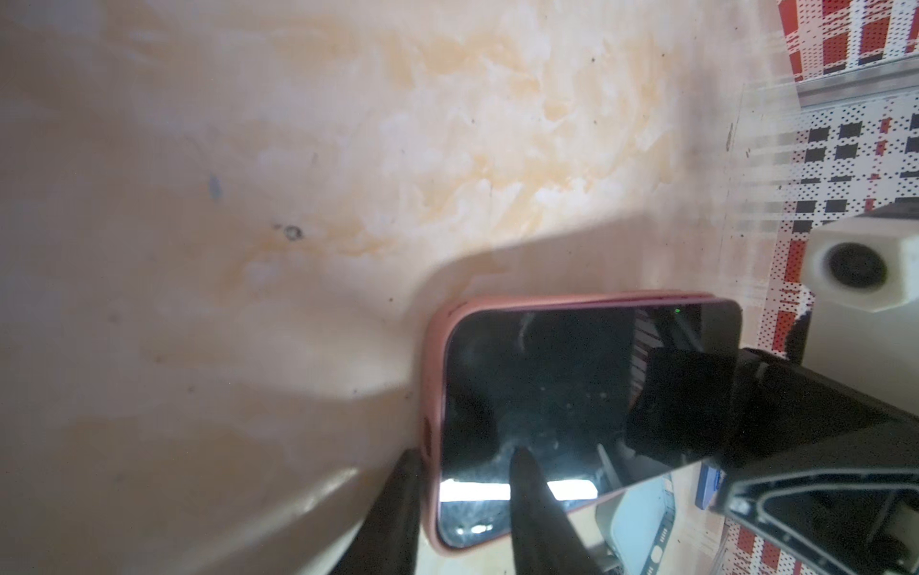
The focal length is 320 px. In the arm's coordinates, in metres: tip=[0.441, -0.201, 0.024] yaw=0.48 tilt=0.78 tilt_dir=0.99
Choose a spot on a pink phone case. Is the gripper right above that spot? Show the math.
Pink phone case: pixel (431, 398)
Spot straight below the gripper: (463, 472)
Gap right in the picture: about -0.008 m
Gap up in the picture: about 0.022 m
Picture right, in the arm's axes = (cos(yaw), sin(yaw)) = (cos(0.48), sin(0.48)) = (0.887, 0.462)
Picture up, in the arm's axes = (-sin(yaw), cos(yaw)) = (-0.462, 0.887)
Move = gap right * picture right + gap up * picture up = -0.008 * (0.887, 0.462) + 0.022 * (-0.462, 0.887) = (-0.017, 0.016) m
New position = tip + move = (0.441, -0.201) + (-0.017, 0.016) = (0.424, -0.185) m
Length of the move = sqrt((-0.017)^2 + 0.016^2) = 0.023 m
Lined up (within 0.02 m)? 0.023 >= 0.02, so no
